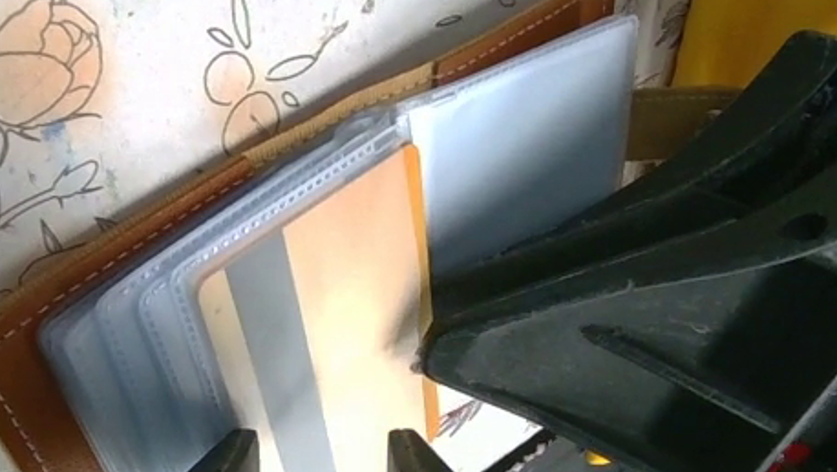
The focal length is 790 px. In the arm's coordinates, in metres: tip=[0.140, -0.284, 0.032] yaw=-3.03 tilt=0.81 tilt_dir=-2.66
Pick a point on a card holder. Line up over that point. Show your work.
Card holder: pixel (35, 392)
Spot straight below the gripper: (288, 410)
Error right in the picture: about -0.044 m
Error up in the picture: about 0.023 m
Picture right, in the arm's axes = (cos(yaw), sin(yaw)) = (cos(-3.03), sin(-3.03)) = (-0.994, -0.111)
Picture up, in the arm's axes = (-sin(yaw), cos(yaw)) = (0.111, -0.994)
Move = error right * picture right + error up * picture up = -0.044 * (-0.994, -0.111) + 0.023 * (0.111, -0.994) = (0.046, -0.018) m
New position = tip + move = (0.140, -0.284) + (0.046, -0.018) = (0.186, -0.302) m
Distance to move = sqrt(0.046^2 + (-0.018)^2) = 0.049 m
Already lined up (within 0.02 m)? 0.049 >= 0.02, so no
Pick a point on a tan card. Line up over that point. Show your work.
Tan card: pixel (360, 310)
Spot straight below the gripper: (288, 410)
Error right in the picture: about 0.020 m
Error up in the picture: about 0.015 m
Picture right, in the arm's axes = (cos(yaw), sin(yaw)) = (cos(-3.03), sin(-3.03)) = (-0.994, -0.111)
Picture up, in the arm's axes = (-sin(yaw), cos(yaw)) = (0.111, -0.994)
Move = error right * picture right + error up * picture up = 0.020 * (-0.994, -0.111) + 0.015 * (0.111, -0.994) = (-0.018, -0.017) m
New position = tip + move = (0.140, -0.284) + (-0.018, -0.017) = (0.122, -0.301) m
Distance to move = sqrt((-0.018)^2 + (-0.017)^2) = 0.025 m
Already lined up (within 0.02 m)? 0.025 >= 0.02, so no
